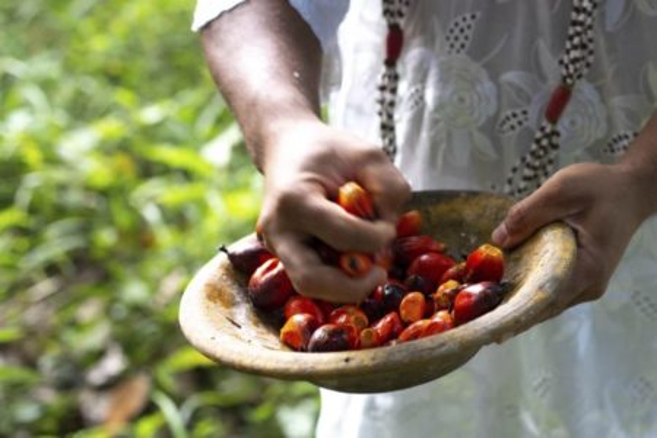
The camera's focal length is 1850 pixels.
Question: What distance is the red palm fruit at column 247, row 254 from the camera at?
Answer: I'd estimate 1345 mm.

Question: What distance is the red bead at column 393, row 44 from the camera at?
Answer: I'd estimate 1432 mm.

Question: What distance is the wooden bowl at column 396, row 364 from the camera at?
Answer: I'd estimate 1157 mm.

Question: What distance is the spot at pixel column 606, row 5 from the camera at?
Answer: I'd estimate 1373 mm.

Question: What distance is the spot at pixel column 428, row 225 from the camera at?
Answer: I'd estimate 1390 mm.

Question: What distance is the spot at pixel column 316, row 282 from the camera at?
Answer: I'd estimate 1203 mm.

